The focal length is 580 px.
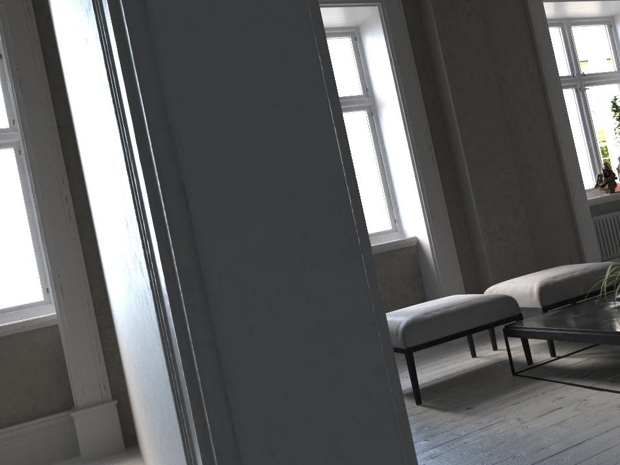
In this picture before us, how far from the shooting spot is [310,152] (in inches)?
24.1

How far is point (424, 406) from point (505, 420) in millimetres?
570

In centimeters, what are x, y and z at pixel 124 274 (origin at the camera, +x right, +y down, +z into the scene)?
(-52, 12, 166)

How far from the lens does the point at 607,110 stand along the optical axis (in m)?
10.8

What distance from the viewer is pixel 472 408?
2.88 metres

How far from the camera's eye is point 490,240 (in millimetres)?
4514

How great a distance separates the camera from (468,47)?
4650mm

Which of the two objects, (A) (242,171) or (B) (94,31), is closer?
(A) (242,171)

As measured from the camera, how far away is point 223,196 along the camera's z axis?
576mm

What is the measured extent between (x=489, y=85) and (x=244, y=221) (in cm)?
454

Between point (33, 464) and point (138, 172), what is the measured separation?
143 inches

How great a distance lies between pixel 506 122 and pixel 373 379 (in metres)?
4.78

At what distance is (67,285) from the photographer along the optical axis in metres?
3.60

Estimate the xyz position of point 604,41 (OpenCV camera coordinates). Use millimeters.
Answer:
(5713, -3708, 11018)

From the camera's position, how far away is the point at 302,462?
572 mm

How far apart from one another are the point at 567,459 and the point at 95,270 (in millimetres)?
2857

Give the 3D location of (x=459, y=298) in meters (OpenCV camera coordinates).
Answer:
(0.92, 0.41, 3.53)

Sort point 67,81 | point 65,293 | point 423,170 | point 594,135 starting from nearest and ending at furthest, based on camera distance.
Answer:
point 67,81
point 65,293
point 423,170
point 594,135

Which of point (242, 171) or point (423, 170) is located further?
point (423, 170)

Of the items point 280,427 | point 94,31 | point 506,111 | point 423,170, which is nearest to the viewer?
point 280,427

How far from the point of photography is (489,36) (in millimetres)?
4996

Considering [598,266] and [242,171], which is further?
[598,266]

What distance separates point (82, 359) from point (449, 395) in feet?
7.18
